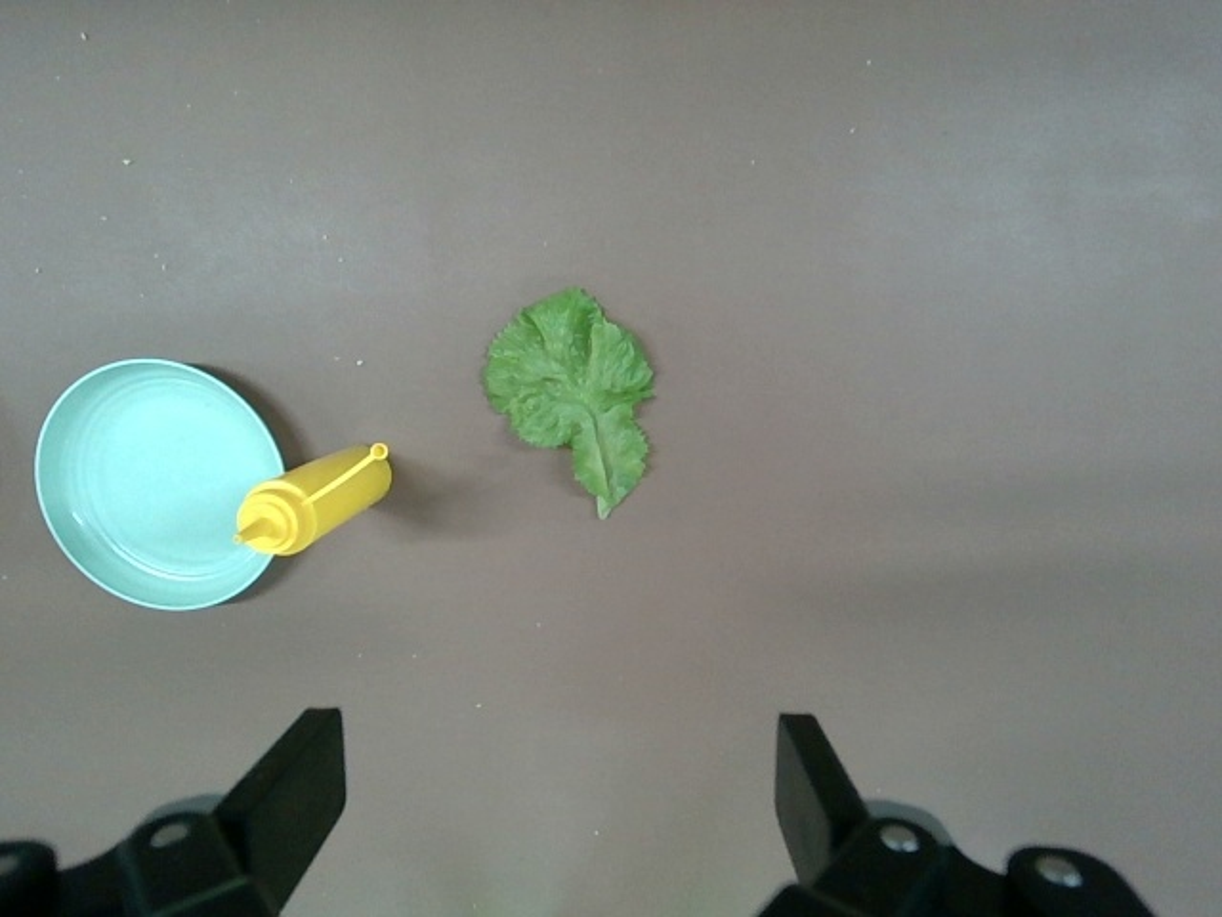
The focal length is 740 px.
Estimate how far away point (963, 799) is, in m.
0.611
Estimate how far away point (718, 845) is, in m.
0.629
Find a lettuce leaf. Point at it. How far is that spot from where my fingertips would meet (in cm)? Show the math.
Where the fingertips would meet: pixel (567, 730), depth ≈ 16.4 cm
Lettuce leaf: pixel (566, 373), depth ≈ 54.7 cm
Forward = object depth - fingertip depth = 54.7 - 16.4 = 38.3 cm
Right of the fingertips ≈ -2.6 cm
Down from the fingertips ≈ -12.5 cm
Distance = sqrt(forward^2 + right^2 + down^2) = sqrt(38.3^2 + (-2.6)^2 + (-12.5)^2) = 40.4 cm
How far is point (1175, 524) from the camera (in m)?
0.562
